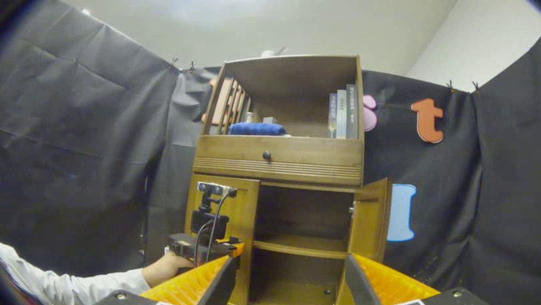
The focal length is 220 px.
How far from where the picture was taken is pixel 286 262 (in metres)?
0.769

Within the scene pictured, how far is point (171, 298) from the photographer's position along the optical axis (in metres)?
0.073

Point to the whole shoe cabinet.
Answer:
(288, 192)

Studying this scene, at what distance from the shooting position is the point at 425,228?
0.659 metres

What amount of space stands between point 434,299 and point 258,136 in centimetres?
62.0

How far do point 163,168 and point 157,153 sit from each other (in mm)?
87

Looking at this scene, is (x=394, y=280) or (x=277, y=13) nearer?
(x=394, y=280)

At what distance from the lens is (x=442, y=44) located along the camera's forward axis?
1.217 m

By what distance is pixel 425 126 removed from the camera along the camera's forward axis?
0.818 m

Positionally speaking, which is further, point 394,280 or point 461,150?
point 461,150

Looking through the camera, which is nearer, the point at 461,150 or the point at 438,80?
the point at 461,150

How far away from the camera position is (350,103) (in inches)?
27.21

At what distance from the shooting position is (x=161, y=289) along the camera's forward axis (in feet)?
0.264

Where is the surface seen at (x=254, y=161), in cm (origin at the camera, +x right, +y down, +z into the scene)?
(-4.8, 3.0, 61.8)

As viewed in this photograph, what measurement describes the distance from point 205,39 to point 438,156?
7.311 ft

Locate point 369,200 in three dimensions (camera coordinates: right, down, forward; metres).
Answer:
(0.183, 0.099, 0.348)

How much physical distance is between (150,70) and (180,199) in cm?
79.0

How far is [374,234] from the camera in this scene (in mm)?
274
